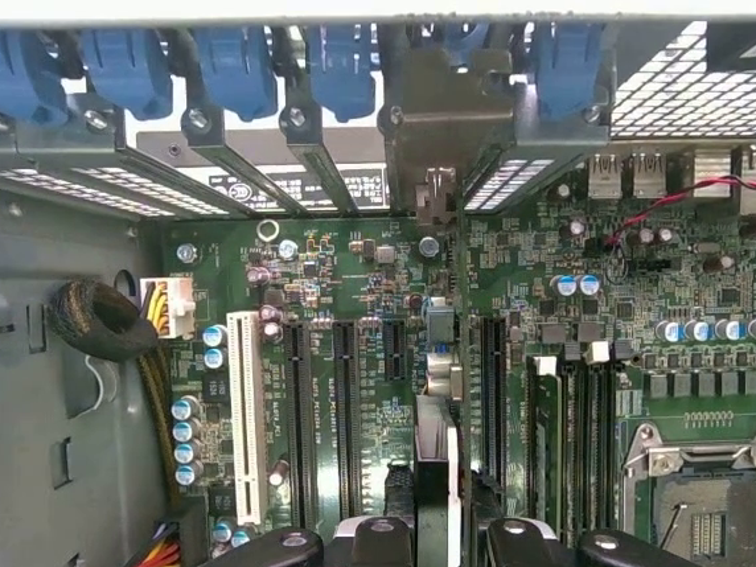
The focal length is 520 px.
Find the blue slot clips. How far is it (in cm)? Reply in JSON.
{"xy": [340, 66], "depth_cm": 9.4}
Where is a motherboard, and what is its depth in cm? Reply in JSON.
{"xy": [650, 266], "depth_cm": 21.2}
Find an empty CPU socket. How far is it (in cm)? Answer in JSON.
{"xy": [710, 509], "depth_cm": 22.7}
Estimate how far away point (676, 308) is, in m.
0.221
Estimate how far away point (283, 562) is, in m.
0.091
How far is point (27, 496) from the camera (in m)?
0.146
